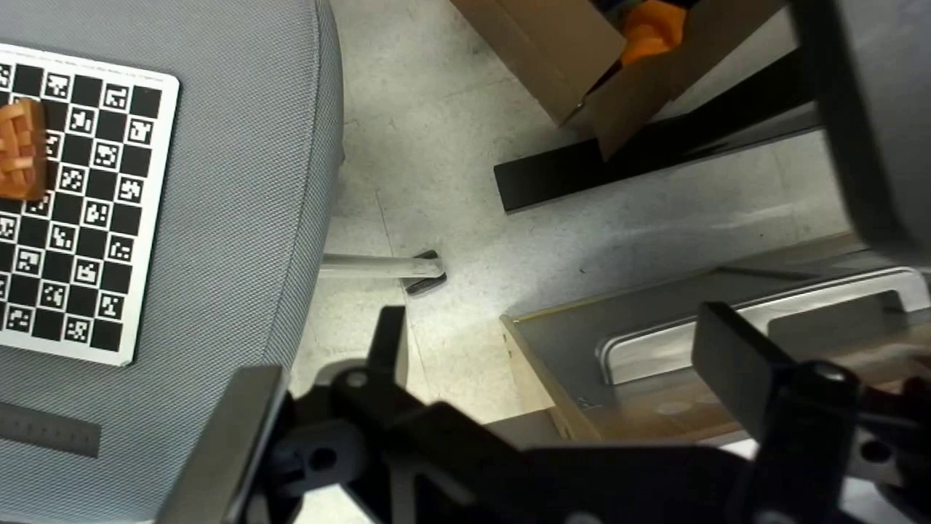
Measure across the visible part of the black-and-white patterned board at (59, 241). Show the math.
Actual size ~ 20.2 cm
Edge pixels: (41, 351), (90, 60)
Size in pixels = sqrt((90 - 41)**2 + (351 - 60)**2) = 295 px
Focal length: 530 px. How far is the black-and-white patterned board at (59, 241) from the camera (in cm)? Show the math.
Distance from the camera = focal length * actual size / size in pixels = 530 * 20.2 / 295 = 36.3 cm
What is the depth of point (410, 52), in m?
0.84
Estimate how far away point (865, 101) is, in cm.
11.4
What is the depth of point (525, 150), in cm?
84.4
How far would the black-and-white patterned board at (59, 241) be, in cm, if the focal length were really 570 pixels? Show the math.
Distance from the camera = focal length * actual size / size in pixels = 570 * 20.2 / 295 = 39.0 cm
